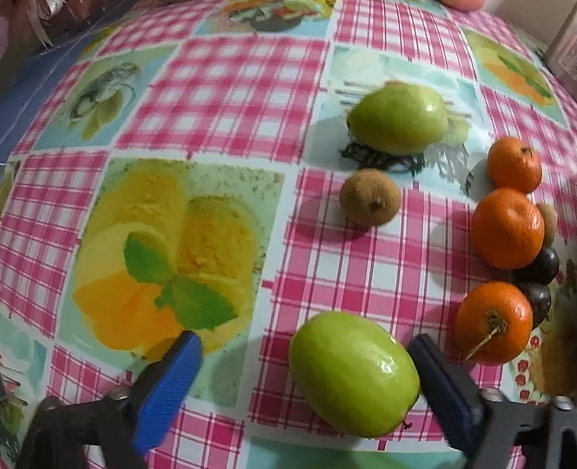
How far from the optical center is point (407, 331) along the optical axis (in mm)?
113

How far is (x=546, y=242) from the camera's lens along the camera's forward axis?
106mm

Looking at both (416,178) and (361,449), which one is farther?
(416,178)

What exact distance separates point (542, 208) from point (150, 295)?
0.703 feet

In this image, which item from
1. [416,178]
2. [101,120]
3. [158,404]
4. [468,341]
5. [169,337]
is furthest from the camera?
[101,120]

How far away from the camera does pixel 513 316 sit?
0.080m

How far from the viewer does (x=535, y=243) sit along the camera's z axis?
0.093 m

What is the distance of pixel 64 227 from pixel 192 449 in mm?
150

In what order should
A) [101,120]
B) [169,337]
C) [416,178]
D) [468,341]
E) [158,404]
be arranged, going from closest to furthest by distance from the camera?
[158,404] < [468,341] < [169,337] < [416,178] < [101,120]

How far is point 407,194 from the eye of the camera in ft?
0.446

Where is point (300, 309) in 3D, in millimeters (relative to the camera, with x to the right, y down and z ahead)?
(5, 32, 119)

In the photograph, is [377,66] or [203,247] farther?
[377,66]

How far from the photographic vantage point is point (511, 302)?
83 mm

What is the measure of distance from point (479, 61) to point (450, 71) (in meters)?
0.055

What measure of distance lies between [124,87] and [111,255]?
0.480 feet

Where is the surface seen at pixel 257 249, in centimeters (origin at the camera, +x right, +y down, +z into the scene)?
(-1.4, 0.7, 12.9)

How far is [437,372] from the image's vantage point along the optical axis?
0.243 ft

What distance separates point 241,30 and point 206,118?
0.363 feet

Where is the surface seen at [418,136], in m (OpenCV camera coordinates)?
(0.061, -0.048, 0.119)

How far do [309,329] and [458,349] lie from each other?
80 mm

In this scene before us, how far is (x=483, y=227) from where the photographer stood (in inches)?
4.25

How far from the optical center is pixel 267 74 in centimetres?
17.0

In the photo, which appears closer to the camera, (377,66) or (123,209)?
(123,209)
